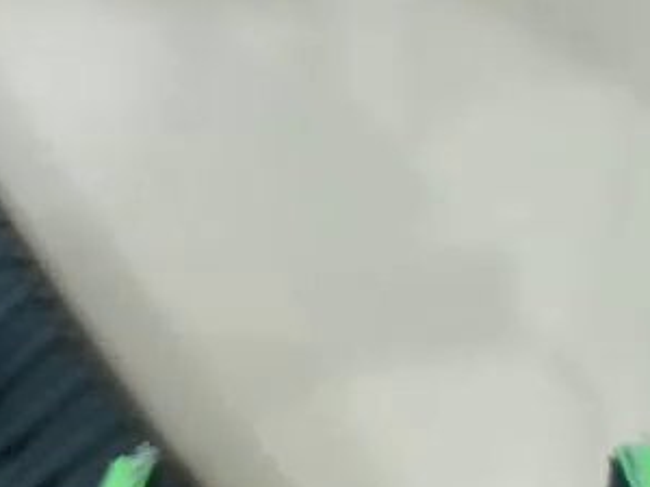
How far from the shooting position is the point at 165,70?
266 millimetres

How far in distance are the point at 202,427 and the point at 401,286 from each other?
0.081 m

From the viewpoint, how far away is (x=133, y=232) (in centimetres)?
26.0

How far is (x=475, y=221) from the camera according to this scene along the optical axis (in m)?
0.258

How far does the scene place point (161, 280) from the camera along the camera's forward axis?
0.258 meters

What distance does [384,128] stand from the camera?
0.262 metres

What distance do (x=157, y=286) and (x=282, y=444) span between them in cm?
6.7

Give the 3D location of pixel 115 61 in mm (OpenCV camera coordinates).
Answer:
(-74, -64, 267)

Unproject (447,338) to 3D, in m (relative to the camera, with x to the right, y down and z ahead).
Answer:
(0.040, 0.031, 0.255)

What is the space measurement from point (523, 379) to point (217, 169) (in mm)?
124

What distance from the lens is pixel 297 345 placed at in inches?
10.04

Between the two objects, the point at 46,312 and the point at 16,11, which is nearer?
the point at 46,312

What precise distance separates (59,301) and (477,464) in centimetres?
15.1

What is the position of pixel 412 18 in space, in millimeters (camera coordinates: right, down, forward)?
(30, -79, 266)

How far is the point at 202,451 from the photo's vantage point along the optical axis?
252 mm

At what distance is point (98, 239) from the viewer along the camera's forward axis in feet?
0.853

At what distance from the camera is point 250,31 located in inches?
10.51

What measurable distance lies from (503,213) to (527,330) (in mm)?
40

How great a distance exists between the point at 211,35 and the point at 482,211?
0.366 feet
